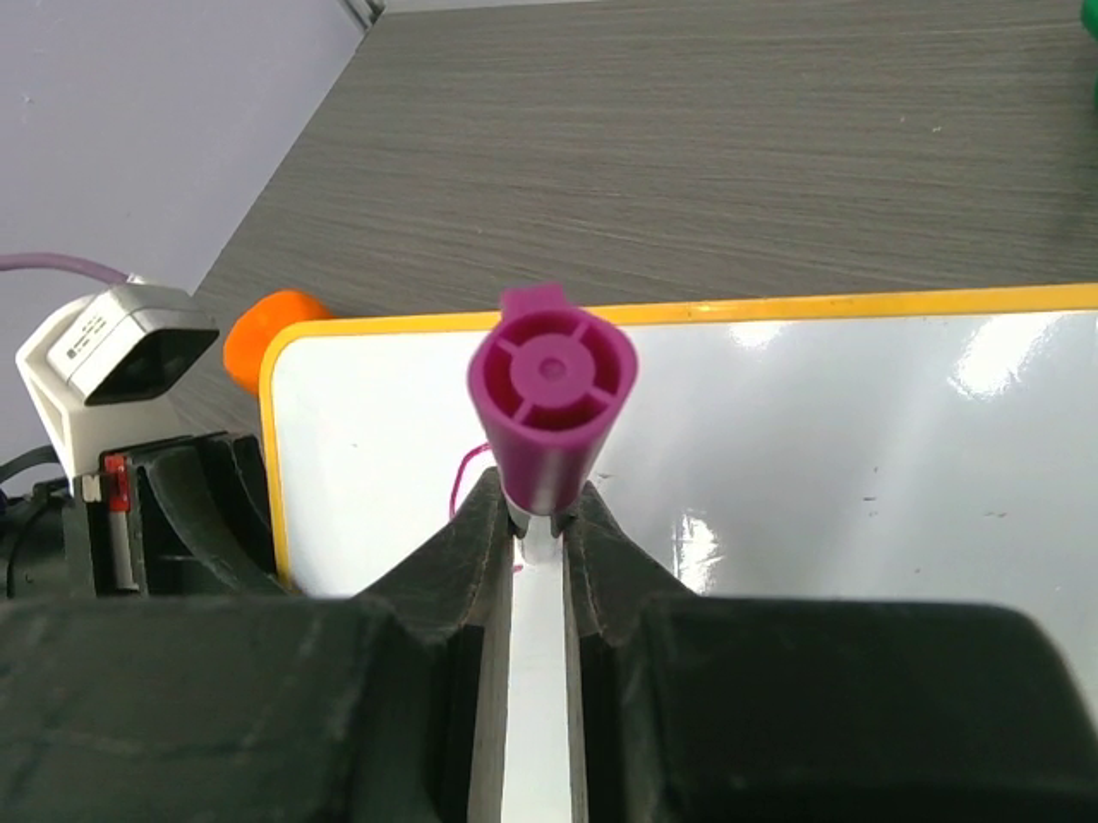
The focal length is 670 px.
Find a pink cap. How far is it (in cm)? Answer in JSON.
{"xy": [555, 369], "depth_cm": 6.9}
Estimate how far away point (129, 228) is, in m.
0.604
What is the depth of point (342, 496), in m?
0.243
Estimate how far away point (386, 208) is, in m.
0.537
